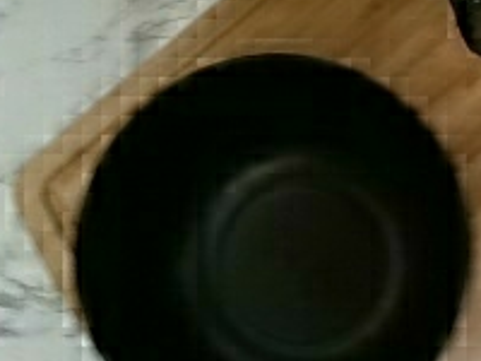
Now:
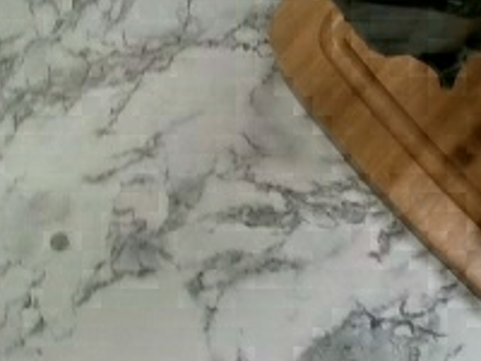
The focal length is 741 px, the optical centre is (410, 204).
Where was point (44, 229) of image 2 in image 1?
out of view
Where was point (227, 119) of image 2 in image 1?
out of view
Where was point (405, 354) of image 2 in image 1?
out of view
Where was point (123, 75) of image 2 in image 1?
out of view
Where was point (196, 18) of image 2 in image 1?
out of view
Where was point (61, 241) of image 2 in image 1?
out of view
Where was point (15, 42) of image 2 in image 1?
out of view
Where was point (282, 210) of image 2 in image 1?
[15, 297]
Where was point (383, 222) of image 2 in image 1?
[76, 314]
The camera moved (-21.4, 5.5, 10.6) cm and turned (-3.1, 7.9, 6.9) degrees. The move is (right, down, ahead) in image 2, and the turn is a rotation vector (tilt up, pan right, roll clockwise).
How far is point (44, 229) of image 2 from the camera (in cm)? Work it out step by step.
Match in image 1: out of view, so can't triangulate
Estimated depth ~ 26.1 cm
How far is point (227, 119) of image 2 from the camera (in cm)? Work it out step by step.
Match in image 1: out of view, so can't triangulate
Estimated depth ~ 27.0 cm
